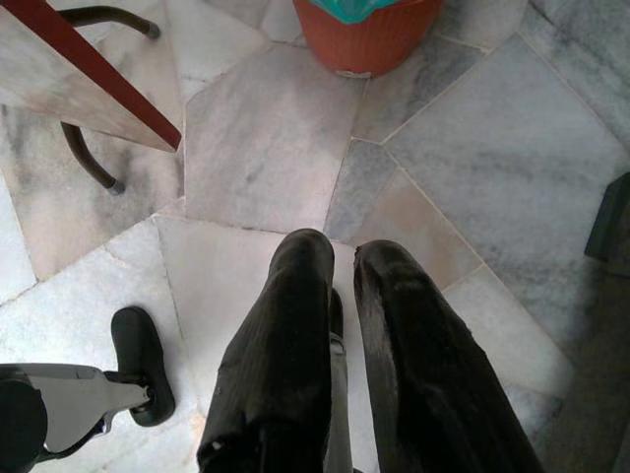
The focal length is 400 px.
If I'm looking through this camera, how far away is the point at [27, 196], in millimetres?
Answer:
680mm
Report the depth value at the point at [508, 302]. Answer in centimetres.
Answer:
63.8cm
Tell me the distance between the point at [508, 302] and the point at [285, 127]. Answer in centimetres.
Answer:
46.5cm
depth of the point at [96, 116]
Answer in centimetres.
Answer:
34.3cm
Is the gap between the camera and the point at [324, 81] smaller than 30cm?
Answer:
No
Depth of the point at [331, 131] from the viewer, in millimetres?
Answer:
661mm
